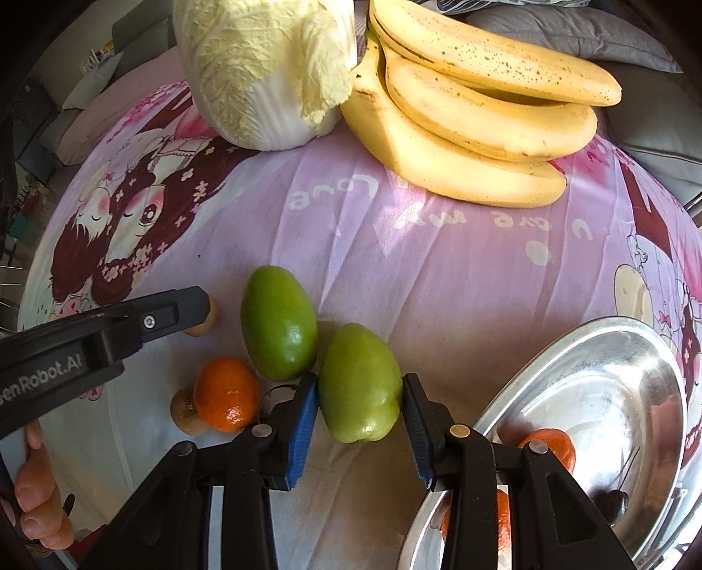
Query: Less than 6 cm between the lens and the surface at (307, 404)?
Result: No
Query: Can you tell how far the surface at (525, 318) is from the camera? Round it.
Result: Close to 13 cm.
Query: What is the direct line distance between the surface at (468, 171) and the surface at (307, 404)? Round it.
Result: About 15 cm.
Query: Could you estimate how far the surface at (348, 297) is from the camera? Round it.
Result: Roughly 14 cm.
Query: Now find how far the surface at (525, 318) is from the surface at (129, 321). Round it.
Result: About 18 cm, straight-line.
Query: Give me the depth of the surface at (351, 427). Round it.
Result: It's 10 cm away.
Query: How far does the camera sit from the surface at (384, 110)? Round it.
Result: Maybe 12 cm.
